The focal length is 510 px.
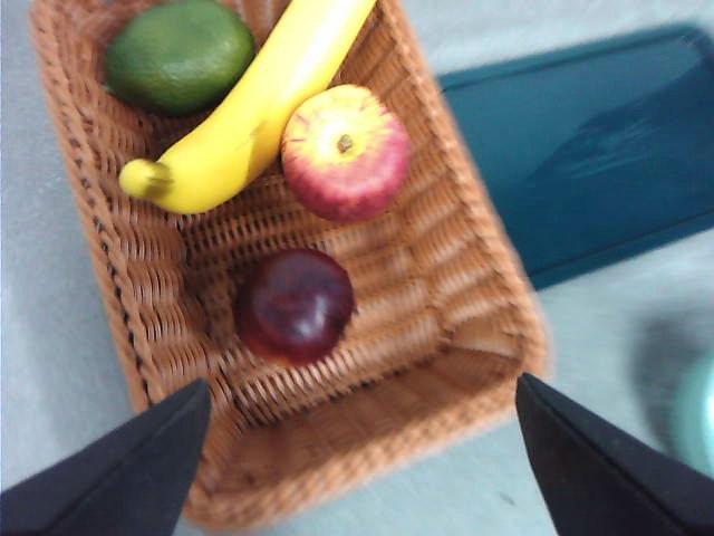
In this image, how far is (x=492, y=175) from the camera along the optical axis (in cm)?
34.4

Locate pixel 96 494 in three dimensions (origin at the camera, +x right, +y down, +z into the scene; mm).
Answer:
(-42, 35, 79)

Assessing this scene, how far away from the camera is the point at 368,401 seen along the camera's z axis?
27.4 cm

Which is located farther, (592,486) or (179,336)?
(179,336)

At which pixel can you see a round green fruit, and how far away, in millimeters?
(179, 54), 269 millimeters

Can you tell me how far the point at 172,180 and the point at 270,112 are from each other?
0.069 meters

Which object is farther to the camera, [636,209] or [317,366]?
[636,209]

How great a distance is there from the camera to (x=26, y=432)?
10.63 inches

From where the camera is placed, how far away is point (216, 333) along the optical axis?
0.942 ft

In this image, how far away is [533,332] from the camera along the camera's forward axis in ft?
0.839

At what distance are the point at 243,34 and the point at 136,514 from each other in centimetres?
26.5

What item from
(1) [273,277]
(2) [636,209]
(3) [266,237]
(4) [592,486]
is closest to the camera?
(4) [592,486]

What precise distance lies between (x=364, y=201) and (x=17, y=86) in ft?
0.774

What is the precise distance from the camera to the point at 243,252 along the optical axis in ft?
0.996

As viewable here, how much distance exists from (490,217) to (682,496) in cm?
21.1

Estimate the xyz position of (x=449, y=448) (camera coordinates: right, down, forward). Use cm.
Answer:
(4.9, 10.6, 29.9)

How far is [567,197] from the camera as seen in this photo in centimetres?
34.9

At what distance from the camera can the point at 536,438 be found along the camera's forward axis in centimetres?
10.9
